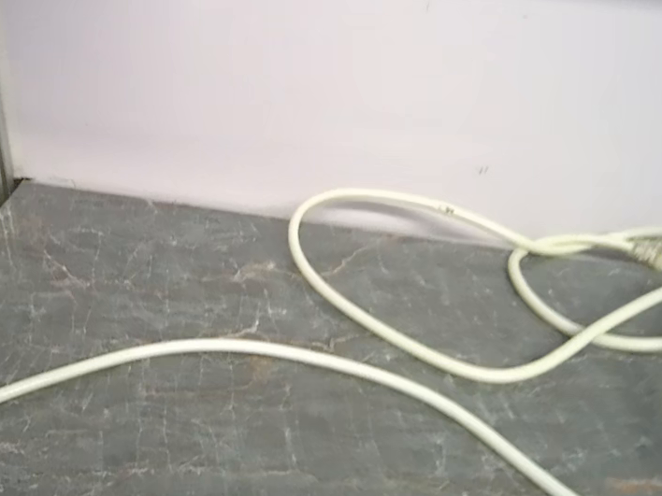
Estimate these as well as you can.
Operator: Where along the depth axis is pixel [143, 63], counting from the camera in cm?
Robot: 46.3
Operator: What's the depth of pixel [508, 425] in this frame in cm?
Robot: 36.3
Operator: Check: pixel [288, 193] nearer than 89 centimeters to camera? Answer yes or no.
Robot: Yes
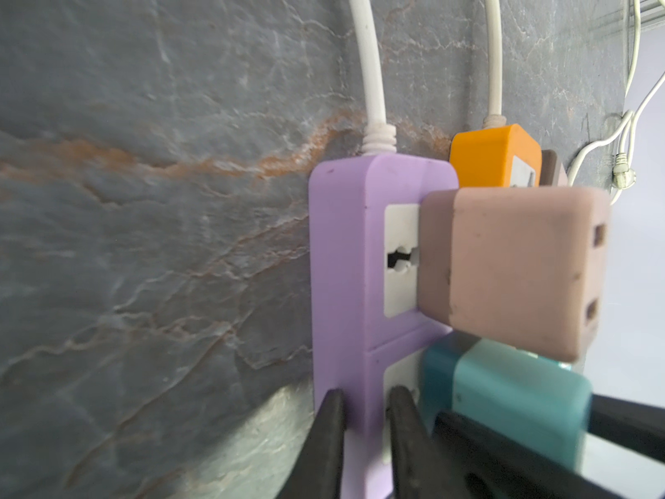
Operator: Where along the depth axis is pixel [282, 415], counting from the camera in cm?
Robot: 10.7
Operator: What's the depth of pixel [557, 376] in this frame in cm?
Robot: 7.5
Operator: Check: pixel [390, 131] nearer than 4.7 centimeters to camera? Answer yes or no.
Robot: No
